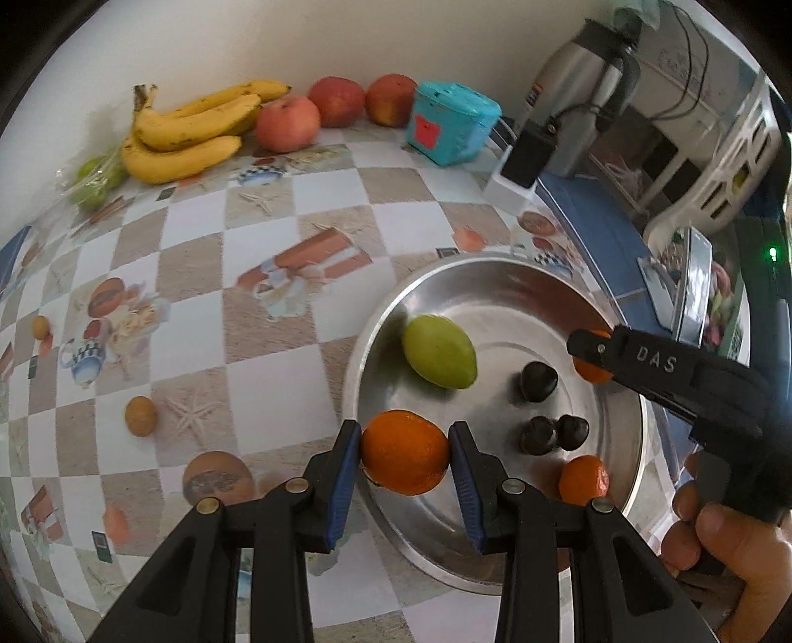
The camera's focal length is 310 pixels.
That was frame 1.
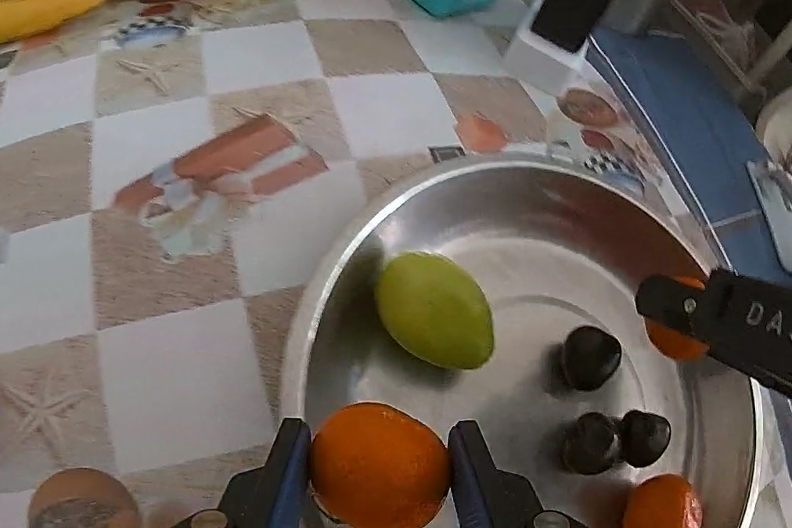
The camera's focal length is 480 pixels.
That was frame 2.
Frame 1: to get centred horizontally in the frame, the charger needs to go left.
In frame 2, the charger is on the right.
